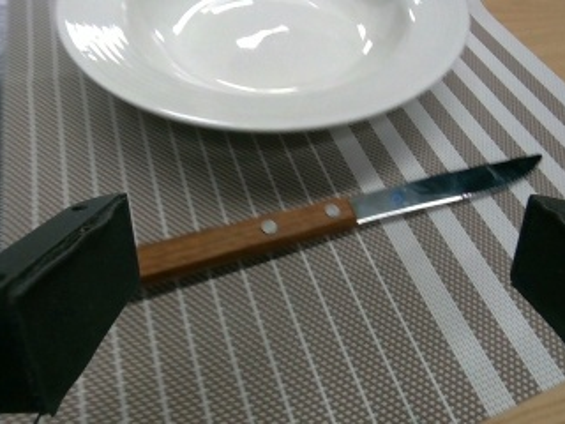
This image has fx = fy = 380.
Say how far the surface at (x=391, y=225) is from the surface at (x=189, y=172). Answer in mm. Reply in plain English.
Straight-line distance, the surface at (x=391, y=225) to the surface at (x=189, y=172): 95mm.
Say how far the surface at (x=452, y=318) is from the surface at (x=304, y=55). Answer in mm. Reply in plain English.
Straight-line distance, the surface at (x=452, y=318) to the surface at (x=304, y=55): 159mm.
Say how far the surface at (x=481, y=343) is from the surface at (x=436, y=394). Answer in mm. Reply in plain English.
Straight-line distance, the surface at (x=481, y=343) to the surface at (x=436, y=394): 27mm.
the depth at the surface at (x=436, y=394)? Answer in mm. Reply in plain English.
The picture puts the surface at (x=436, y=394) at a depth of 131mm.
